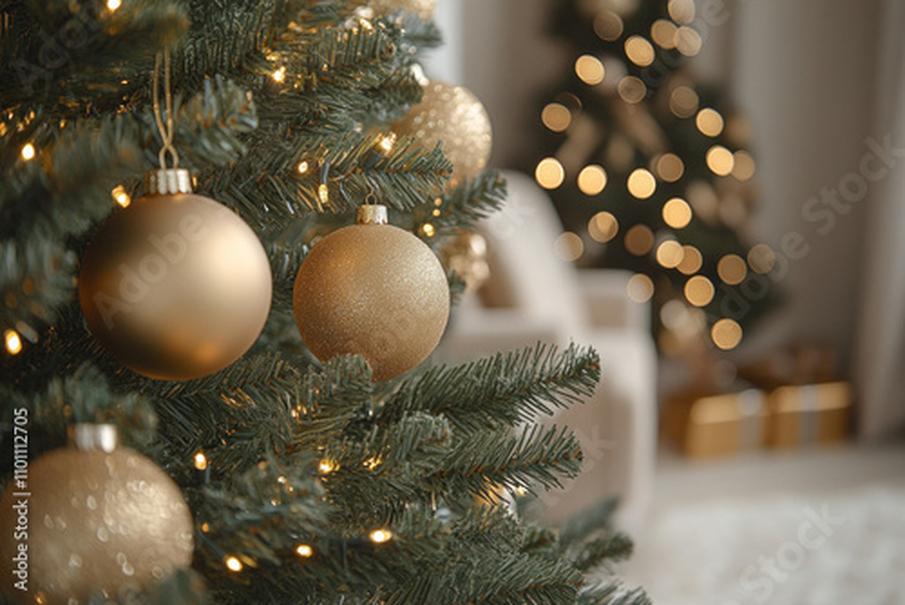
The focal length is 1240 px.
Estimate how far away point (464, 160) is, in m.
1.069
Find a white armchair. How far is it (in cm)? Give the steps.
Position in the image: (563, 321)
Edge pixels: (509, 172), (643, 513)
Size in the image = √((643 − 509)² + (513 − 172)²) = 366 px
True size ≈ 84.1 cm
Distance = focal length × true size / size in the image = 1240 × 84.1 / 366 = 284.9 cm
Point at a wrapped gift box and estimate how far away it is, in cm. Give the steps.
Position in the image: (717, 422)
Edge pixels: (663, 426), (766, 421)
Size in the image = √((766 − 663)² + (426 − 421)²) = 103 px
True size ≈ 28.6 cm
Distance = focal length × true size / size in the image = 1240 × 28.6 / 103 = 344.3 cm
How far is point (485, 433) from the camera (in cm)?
93.9
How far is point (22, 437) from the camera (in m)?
0.783
